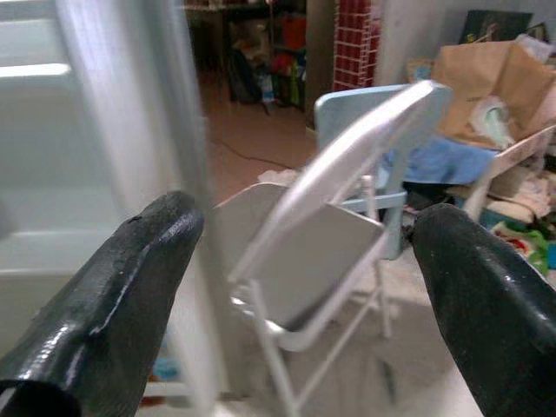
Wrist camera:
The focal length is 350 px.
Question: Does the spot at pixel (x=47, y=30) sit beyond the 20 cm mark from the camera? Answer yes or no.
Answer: yes

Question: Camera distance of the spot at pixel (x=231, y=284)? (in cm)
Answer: 50.2 cm

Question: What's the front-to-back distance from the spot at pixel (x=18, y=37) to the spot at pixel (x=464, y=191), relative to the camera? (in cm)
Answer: 83.0 cm

